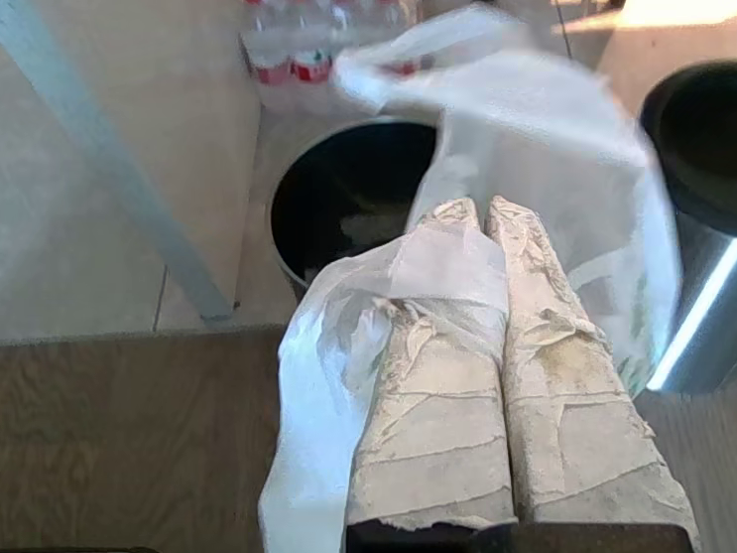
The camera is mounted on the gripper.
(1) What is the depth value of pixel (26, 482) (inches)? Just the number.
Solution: 30.5
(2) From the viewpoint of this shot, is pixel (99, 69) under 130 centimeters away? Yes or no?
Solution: Yes.
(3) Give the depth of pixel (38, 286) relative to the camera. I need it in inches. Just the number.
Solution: 36.1
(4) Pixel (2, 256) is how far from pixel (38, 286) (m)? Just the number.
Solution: 0.086
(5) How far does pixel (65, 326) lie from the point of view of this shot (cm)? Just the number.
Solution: 87.9
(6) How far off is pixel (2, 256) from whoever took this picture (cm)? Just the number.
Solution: 95.3
